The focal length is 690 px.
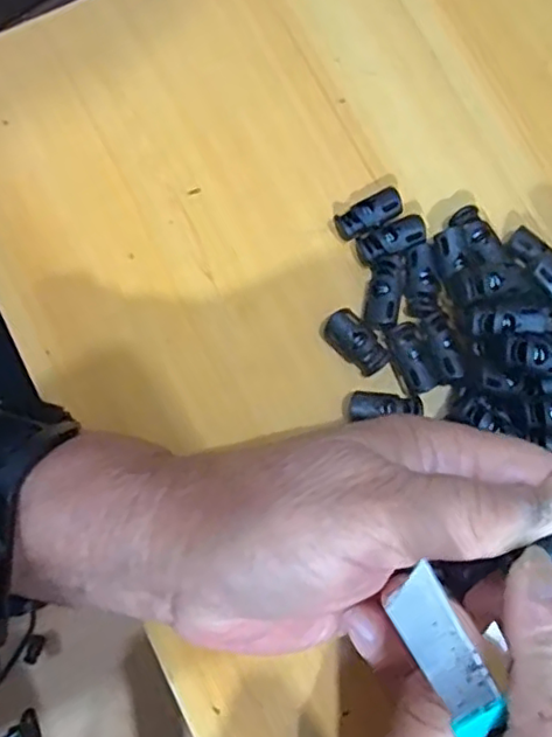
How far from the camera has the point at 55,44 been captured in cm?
30.4

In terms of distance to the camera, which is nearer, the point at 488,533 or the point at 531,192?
the point at 488,533

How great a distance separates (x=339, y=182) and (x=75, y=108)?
0.116 m

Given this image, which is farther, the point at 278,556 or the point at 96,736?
the point at 96,736

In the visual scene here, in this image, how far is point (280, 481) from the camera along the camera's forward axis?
183 mm

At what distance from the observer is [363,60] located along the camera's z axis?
0.971 feet

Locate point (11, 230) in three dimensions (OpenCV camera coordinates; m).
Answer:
(-0.107, -0.056, 0.288)

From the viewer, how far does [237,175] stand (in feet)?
0.943

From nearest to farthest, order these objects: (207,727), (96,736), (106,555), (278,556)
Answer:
(278,556)
(106,555)
(207,727)
(96,736)

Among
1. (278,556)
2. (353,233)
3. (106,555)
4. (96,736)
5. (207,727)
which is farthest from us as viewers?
(96,736)

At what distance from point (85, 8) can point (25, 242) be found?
0.109m

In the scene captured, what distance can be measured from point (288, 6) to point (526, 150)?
0.119 metres

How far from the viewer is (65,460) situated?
203 mm

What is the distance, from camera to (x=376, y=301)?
0.870ft

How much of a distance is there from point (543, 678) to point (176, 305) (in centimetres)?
18.4

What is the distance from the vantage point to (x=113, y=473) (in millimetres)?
200

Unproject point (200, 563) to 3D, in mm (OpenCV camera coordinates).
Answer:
(-20, 51, 181)

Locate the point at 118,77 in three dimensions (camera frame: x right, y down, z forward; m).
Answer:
(-0.066, -0.123, 0.300)

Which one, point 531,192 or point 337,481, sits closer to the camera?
point 337,481

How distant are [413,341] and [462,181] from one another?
0.244 feet

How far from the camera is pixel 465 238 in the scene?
0.267m

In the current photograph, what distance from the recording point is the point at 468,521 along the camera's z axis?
0.593 ft
